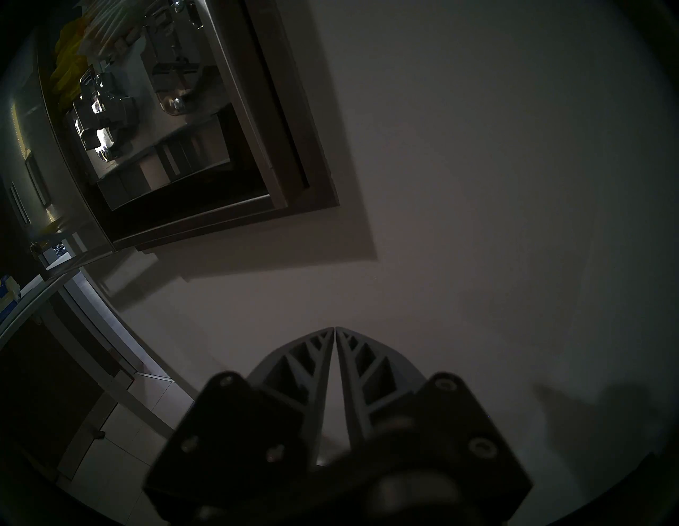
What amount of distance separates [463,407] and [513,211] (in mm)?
216

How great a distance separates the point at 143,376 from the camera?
1.648 metres

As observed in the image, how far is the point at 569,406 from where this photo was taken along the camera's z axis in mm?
326

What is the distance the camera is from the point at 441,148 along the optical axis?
0.208 m

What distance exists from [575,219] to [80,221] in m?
0.613

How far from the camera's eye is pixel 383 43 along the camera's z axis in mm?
175

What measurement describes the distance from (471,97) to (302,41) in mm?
142

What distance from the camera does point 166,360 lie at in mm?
602

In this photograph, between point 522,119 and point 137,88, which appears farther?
point 137,88

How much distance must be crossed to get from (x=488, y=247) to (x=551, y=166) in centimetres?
9.0

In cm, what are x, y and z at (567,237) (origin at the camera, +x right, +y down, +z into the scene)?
(22.1, -2.2, 21.4)

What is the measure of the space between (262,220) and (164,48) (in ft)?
0.566

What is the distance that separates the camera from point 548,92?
16.0cm

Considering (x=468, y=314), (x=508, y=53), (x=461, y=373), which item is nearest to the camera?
(x=508, y=53)

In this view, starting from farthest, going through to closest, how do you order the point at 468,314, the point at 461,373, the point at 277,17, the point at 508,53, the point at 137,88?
the point at 461,373
the point at 468,314
the point at 137,88
the point at 277,17
the point at 508,53

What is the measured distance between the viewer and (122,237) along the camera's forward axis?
29.9cm

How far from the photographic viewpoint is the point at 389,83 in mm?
191

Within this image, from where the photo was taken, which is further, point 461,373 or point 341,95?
point 461,373

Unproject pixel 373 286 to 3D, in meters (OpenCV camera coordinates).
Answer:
(0.045, 0.031, 0.306)

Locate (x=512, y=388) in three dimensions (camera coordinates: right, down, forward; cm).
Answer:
(26.2, 18.8, 33.8)

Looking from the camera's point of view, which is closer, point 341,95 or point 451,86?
point 451,86

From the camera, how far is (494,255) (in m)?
0.244

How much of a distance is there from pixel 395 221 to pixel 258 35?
205 mm
